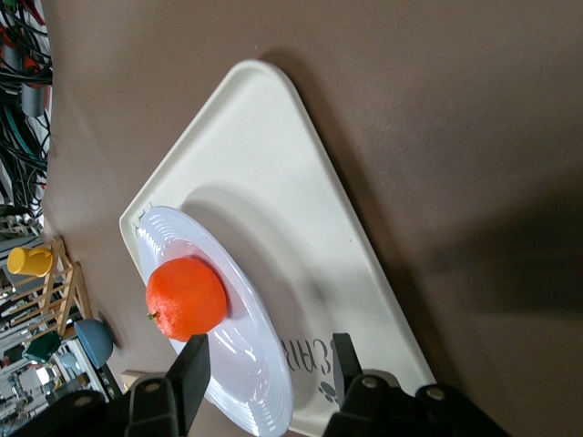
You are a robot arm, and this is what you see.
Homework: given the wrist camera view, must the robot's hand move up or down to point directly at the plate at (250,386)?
Down
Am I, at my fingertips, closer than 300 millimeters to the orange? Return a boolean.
True
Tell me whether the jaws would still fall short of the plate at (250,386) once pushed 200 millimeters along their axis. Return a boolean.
False
